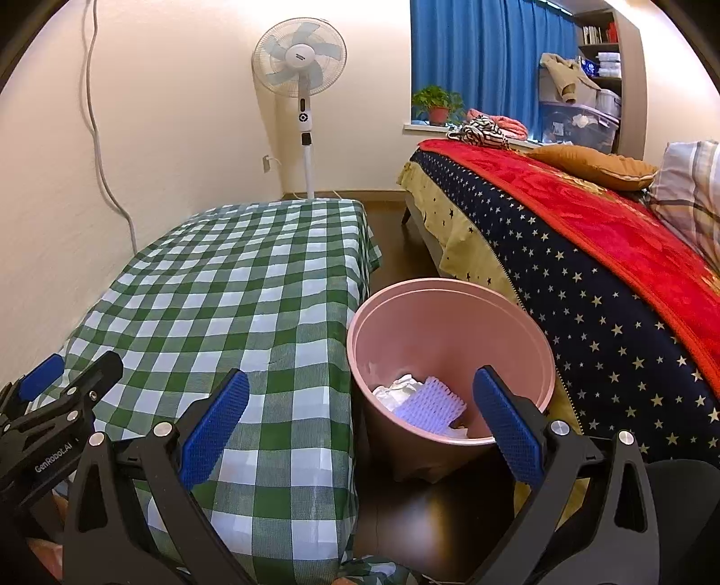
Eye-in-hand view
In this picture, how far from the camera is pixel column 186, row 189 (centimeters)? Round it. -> About 63 centimeters
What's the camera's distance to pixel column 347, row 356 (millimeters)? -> About 275 millimeters
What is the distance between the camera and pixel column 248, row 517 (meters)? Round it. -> About 0.14 meters
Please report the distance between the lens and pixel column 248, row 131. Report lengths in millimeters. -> About 987 millimeters
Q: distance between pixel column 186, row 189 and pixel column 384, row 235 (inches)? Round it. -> About 37 inches
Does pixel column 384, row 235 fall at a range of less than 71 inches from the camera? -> Yes
